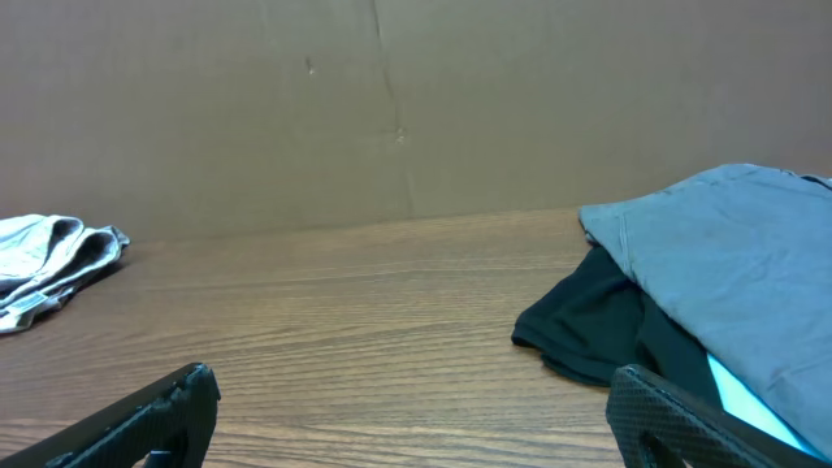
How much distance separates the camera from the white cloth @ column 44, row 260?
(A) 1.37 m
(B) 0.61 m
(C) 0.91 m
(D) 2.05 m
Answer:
B
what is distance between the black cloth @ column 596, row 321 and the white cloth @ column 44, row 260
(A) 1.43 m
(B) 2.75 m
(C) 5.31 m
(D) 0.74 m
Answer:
D
